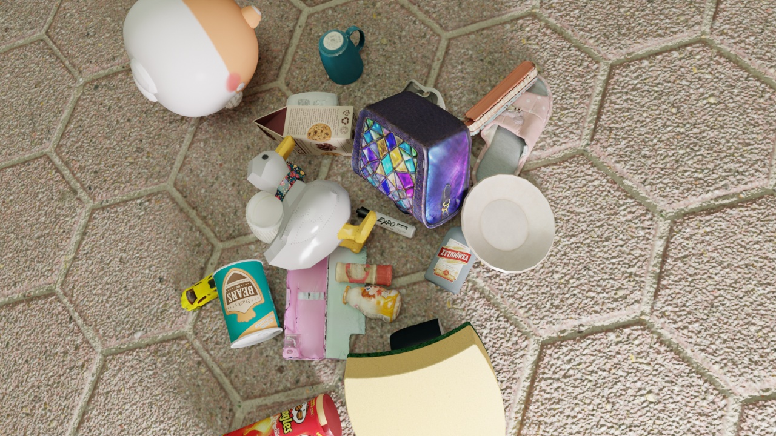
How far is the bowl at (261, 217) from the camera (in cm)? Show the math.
Opposite edges: (263, 191), (263, 242)
Actual size ≈ 10.6 cm
Apparent size = 242 - 191 = 51 px
Focal length ≈ 560 px
Distance from the camera = focal length × actual size / apparent size = 560 × 10.6 / 51 = 116.4 cm
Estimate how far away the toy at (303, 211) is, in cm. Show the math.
Opposite edges: (253, 157), (359, 252)
Actual size ≈ 26.8 cm
Apparent size = √((359 - 253)² + (252 - 157)²) = 142 px
Distance from the camera = focal length × actual size / apparent size = 560 × 26.8 / 142 = 105.7 cm
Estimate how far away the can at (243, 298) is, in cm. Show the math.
Opposite edges: (233, 262), (258, 343)
Actual size ≈ 16.4 cm
Apparent size = √((258 - 233)² + (343 - 262)²) = 85 px
Distance from the camera = focal length × actual size / apparent size = 560 × 16.4 / 85 = 108.0 cm
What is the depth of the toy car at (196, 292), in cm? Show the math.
Opposite edges: (181, 305), (215, 284)
Actual size ≈ 8.2 cm
Apparent size = √((215 - 181)² + (305 - 284)²) = 40 px
Distance from the camera = focal length × actual size / apparent size = 560 × 8.2 / 40 = 114.8 cm
